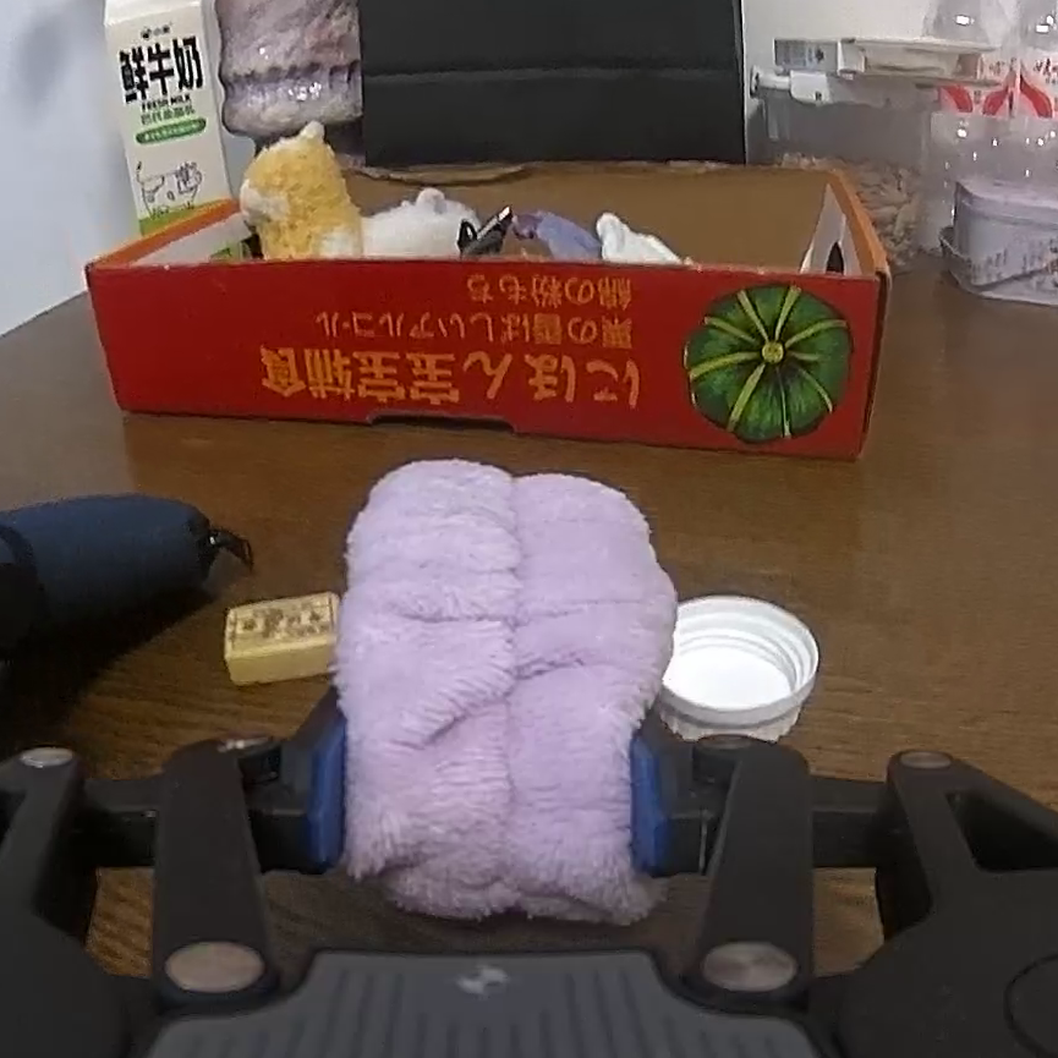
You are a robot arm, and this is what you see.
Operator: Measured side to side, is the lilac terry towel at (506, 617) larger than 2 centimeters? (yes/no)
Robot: Yes
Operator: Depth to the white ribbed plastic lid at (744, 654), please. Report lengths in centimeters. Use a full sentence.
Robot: The z-distance from the camera to the white ribbed plastic lid at (744, 654) is 20 centimeters.
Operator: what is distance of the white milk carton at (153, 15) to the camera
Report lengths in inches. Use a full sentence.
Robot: The camera sees the white milk carton at (153, 15) at a depth of 21 inches.
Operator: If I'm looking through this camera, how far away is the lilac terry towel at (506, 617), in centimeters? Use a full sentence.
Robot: In camera coordinates, the lilac terry towel at (506, 617) has a depth of 13 centimeters.
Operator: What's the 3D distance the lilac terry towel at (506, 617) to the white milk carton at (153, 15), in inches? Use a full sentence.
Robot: The segment joining the lilac terry towel at (506, 617) and the white milk carton at (153, 15) has a length of 23 inches.
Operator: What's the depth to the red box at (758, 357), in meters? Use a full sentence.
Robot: Measured from the camera, the red box at (758, 357) is 0.30 meters away.
